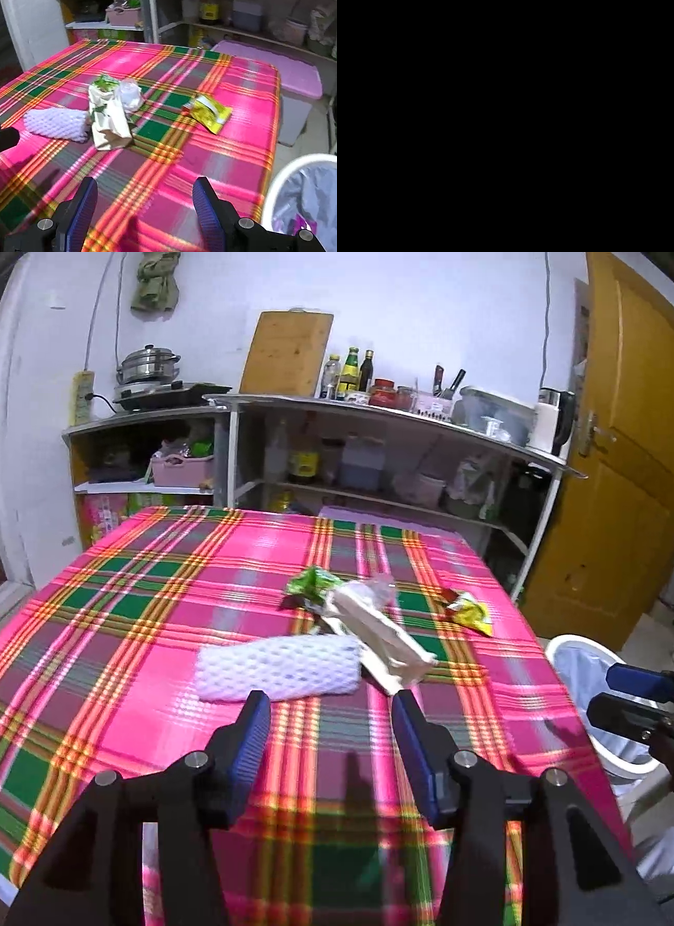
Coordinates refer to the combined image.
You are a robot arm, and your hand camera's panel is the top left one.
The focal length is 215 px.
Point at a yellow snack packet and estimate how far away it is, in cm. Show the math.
Location: (209, 111)
Edges: (190, 100), (225, 122)
Span in the image = √((225 - 190)² + (122 - 100)²) = 41 px
Real span ≈ 5.4 cm
Distance = focal length · real span / span in the image = 215 · 5.4 / 41 = 28.3 cm
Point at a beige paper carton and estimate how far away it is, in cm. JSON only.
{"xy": [110, 122], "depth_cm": 25.3}
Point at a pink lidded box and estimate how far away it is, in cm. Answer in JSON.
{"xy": [284, 69], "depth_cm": 75.5}
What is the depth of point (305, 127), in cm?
92.7
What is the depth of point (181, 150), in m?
0.25
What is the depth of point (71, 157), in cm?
26.0
